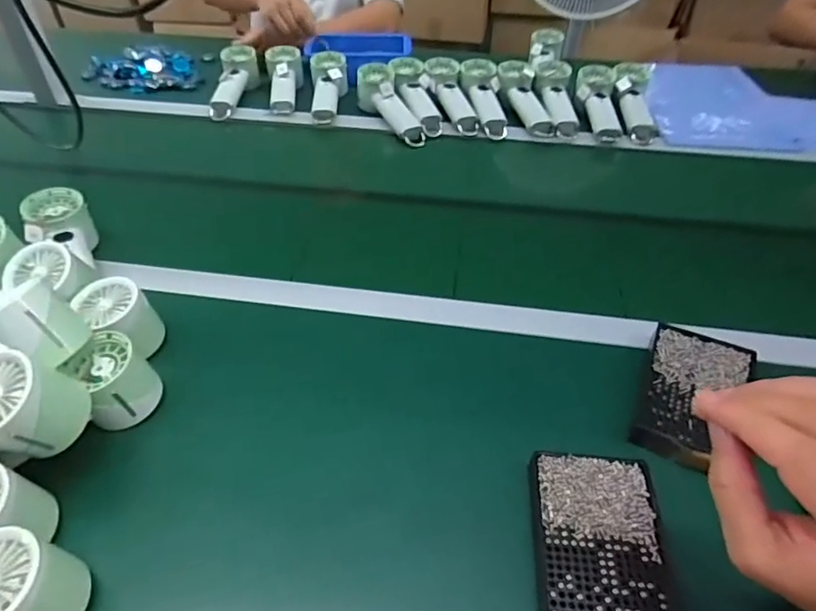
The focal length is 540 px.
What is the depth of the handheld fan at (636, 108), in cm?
92.7
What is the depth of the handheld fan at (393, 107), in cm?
92.8
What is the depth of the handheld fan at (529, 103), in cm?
93.5
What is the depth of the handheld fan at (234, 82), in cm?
101.0
